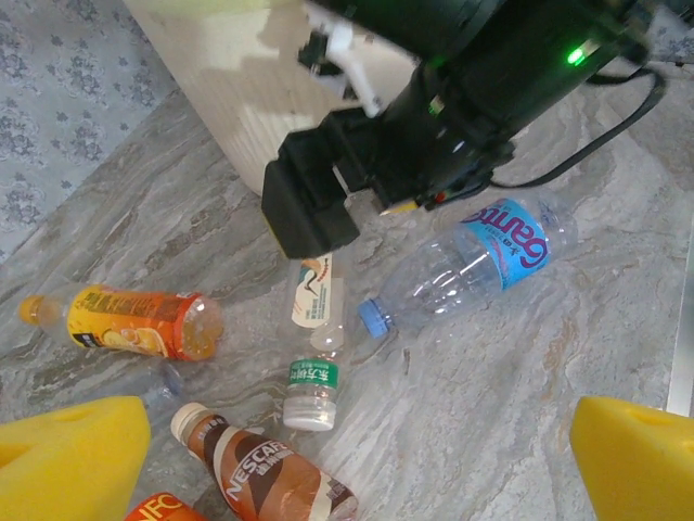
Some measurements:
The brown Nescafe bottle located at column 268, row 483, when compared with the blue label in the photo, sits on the left.
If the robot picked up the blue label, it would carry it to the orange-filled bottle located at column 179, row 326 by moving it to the left in the frame.
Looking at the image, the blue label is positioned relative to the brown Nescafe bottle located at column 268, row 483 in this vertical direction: up.
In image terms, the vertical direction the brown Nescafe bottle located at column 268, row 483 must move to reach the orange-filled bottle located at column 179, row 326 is up.
